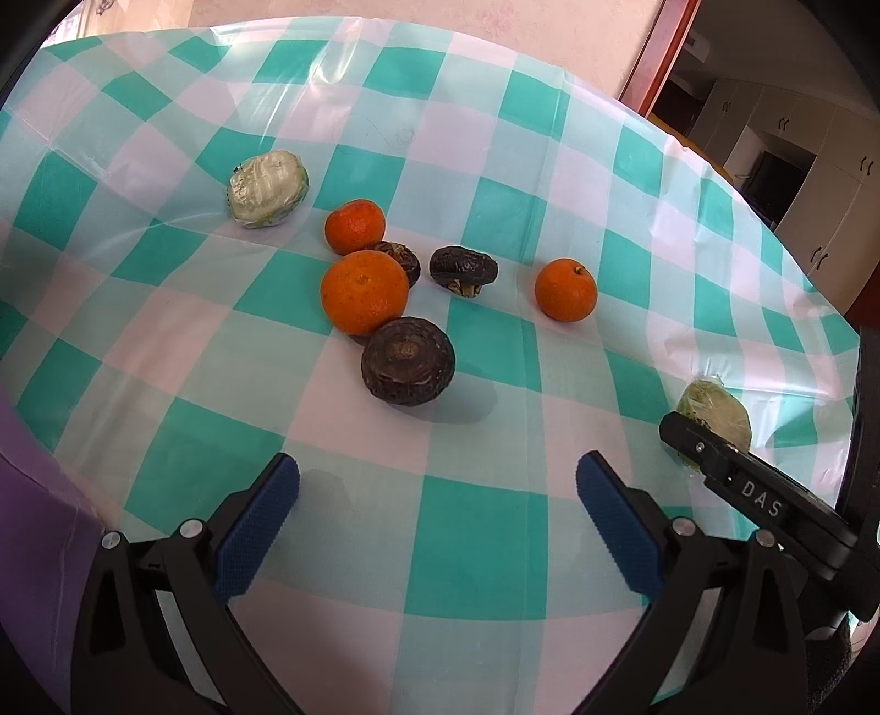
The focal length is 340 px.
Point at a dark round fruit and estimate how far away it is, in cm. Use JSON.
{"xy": [408, 361], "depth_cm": 13.5}
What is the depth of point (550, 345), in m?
0.204
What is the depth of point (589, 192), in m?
0.236
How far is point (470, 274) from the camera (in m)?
0.187
